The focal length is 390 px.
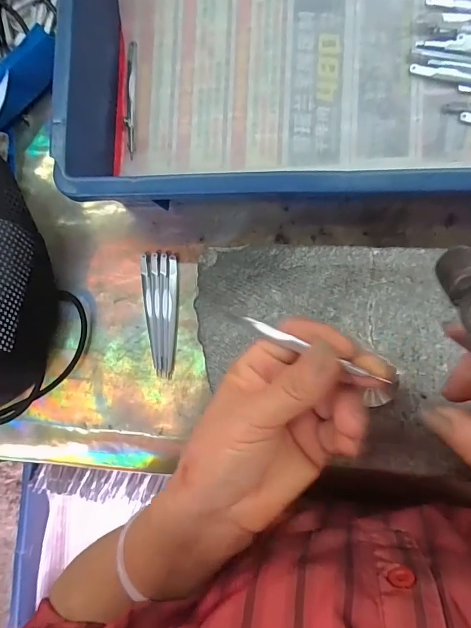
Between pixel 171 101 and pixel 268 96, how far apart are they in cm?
8.7

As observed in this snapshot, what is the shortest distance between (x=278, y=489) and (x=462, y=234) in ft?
0.80

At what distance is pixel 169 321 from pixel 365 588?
0.23 metres

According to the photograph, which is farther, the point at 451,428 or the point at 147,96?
the point at 147,96

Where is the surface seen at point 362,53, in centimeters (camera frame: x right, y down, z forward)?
(10.5, -21.5, 31.7)

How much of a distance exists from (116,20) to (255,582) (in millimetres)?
441

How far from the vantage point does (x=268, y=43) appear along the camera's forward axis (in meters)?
0.33

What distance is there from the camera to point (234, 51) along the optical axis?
0.34m

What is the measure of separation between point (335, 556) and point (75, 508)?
1.995 feet

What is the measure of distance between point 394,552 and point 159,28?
44.3cm

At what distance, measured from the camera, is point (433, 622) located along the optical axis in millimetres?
175

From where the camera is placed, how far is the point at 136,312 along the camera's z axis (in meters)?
0.35

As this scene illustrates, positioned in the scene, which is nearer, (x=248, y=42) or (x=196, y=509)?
(x=196, y=509)

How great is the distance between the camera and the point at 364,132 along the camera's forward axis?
0.32 meters

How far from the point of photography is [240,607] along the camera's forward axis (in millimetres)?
183

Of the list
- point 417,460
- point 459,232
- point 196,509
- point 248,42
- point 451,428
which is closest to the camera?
point 451,428

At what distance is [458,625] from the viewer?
17.3 centimetres

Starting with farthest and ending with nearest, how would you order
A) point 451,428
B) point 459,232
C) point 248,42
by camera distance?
point 248,42 → point 459,232 → point 451,428

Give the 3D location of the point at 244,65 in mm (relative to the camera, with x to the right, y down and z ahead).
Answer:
(8, -216, 336)

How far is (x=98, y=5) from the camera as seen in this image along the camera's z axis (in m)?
0.32

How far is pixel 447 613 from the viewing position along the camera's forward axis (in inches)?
7.00

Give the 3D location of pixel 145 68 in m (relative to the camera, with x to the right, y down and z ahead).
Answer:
(-0.082, -0.223, 0.351)

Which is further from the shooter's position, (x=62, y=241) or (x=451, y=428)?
(x=62, y=241)
